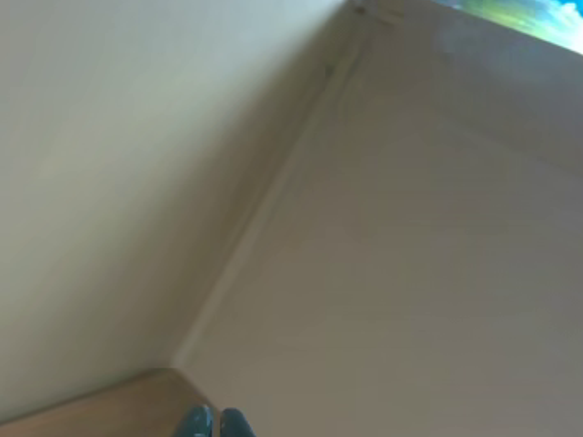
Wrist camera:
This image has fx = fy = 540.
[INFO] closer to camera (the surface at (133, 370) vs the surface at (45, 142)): surface at (45, 142)
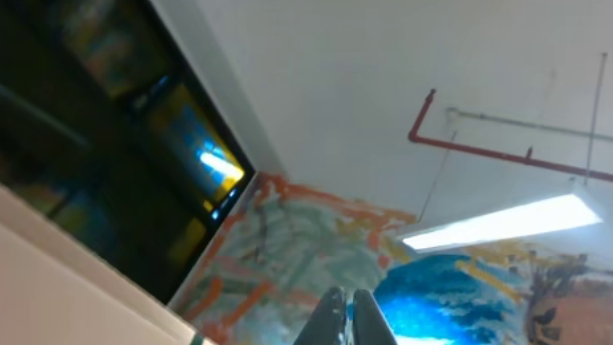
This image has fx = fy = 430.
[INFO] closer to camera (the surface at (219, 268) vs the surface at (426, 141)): surface at (426, 141)
